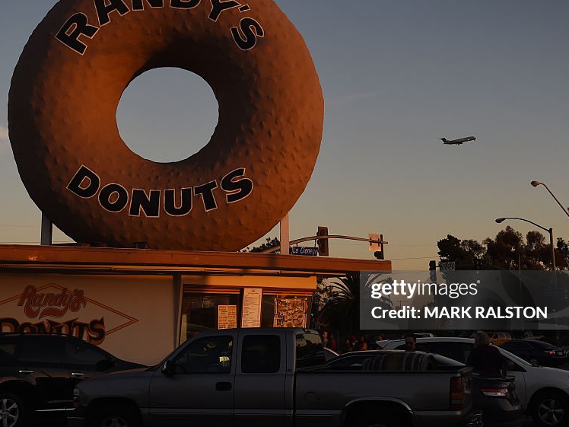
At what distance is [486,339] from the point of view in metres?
12.7

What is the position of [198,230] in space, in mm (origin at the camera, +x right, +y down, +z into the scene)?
(-1977, 383, 18456)

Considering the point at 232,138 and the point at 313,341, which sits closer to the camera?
the point at 313,341

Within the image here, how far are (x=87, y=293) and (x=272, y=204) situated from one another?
4.75 metres

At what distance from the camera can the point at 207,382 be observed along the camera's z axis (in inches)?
416

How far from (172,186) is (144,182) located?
0.64 meters

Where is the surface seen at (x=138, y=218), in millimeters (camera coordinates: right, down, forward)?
(-3307, 103, 18202)

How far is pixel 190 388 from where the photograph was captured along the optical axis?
10.6 meters

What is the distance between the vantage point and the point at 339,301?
54821 millimetres

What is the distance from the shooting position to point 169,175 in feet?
60.2

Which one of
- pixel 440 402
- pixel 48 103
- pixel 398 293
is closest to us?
pixel 440 402

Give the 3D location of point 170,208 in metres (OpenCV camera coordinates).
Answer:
(-2.60, -0.10, 18.29)

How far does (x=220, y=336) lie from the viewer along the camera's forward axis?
10893 millimetres

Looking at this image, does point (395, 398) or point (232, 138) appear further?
point (232, 138)

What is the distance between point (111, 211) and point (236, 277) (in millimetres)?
3519

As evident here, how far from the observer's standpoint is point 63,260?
17023 mm

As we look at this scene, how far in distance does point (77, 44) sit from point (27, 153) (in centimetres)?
271

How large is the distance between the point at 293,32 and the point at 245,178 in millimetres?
3996

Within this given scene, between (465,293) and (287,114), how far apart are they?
64482mm

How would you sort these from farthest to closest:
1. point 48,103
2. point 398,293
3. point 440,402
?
point 398,293 → point 48,103 → point 440,402

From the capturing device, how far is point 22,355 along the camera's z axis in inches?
552

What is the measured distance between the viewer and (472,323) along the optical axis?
7895 cm
